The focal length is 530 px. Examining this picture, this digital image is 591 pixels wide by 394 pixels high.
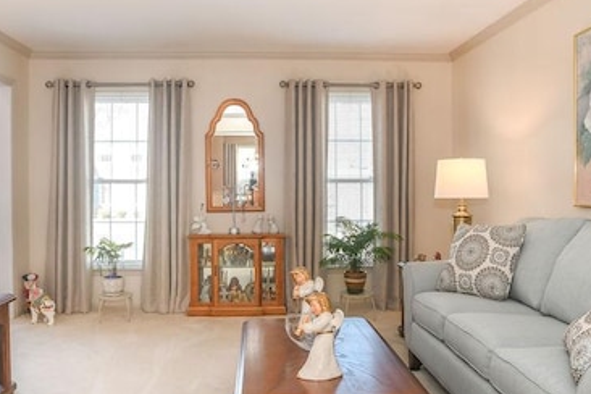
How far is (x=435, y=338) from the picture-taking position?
3090 millimetres

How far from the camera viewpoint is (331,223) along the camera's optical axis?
205 inches

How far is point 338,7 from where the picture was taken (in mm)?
3821

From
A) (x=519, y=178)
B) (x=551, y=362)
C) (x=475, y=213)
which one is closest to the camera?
(x=551, y=362)

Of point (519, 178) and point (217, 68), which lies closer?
point (519, 178)

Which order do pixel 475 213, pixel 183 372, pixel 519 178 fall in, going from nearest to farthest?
pixel 183 372, pixel 519 178, pixel 475 213

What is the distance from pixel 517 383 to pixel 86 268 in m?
4.00

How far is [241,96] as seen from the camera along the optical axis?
5069 mm

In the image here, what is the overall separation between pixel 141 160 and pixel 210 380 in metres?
2.58

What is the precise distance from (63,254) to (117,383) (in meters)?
2.12

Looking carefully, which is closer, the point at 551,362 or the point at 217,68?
the point at 551,362

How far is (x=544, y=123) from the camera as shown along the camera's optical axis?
3.73m

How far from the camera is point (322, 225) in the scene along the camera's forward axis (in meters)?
5.08

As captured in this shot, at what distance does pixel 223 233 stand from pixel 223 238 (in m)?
0.17

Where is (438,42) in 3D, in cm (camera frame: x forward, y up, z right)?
(487, 141, 129)

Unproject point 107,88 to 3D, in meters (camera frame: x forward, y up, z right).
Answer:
(4.95, 1.05, -1.81)

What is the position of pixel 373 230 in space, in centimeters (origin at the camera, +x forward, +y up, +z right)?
(482, -30, 70)

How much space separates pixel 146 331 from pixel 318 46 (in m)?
2.92

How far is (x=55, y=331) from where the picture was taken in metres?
4.21

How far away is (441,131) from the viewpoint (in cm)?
530

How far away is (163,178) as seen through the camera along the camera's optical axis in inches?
193

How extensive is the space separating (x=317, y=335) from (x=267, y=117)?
329 centimetres

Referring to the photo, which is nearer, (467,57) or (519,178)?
(519,178)
